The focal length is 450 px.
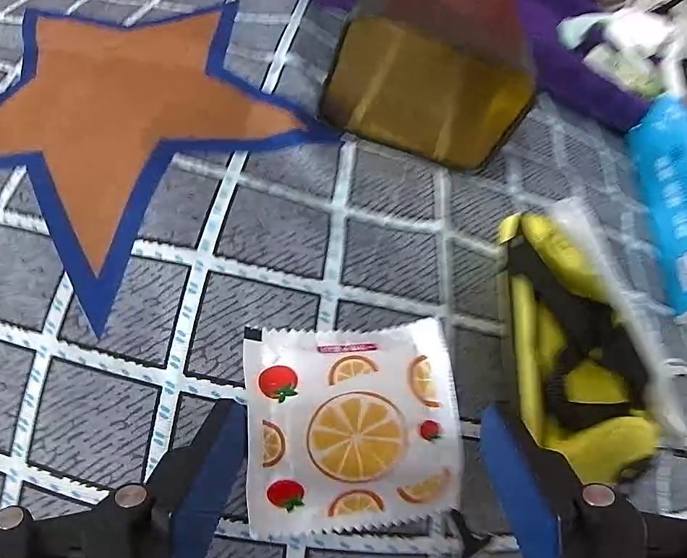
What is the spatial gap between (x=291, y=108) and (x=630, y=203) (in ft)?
0.713

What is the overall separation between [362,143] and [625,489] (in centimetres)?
19.1

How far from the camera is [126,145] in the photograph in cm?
15.2

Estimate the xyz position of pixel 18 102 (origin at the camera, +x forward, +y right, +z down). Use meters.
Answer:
(0.147, -0.145, -0.079)

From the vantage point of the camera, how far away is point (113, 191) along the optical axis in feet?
0.467

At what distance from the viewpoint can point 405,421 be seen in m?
0.131

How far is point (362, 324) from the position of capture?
14.4 cm

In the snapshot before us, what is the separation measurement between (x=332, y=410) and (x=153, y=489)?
65 mm

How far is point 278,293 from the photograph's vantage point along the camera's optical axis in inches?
5.58

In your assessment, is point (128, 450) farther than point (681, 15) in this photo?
No

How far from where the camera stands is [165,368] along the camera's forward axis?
0.122m

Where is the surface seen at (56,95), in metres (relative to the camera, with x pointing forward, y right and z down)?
(0.154, -0.127, -0.082)

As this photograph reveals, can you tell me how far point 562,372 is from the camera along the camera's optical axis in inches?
5.58

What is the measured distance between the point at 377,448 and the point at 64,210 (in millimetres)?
132

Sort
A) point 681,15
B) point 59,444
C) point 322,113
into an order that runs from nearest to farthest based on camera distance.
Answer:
1. point 59,444
2. point 322,113
3. point 681,15

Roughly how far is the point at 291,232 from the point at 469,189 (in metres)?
0.088

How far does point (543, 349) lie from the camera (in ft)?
0.468

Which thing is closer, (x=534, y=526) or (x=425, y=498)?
(x=534, y=526)

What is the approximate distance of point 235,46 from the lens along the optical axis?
0.196 metres

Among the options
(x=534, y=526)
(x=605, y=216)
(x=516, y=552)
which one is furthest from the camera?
(x=605, y=216)

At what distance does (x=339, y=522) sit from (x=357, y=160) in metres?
0.137

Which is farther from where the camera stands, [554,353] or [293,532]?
[554,353]

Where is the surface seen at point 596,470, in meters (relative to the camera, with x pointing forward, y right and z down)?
(0.124, 0.086, 0.065)
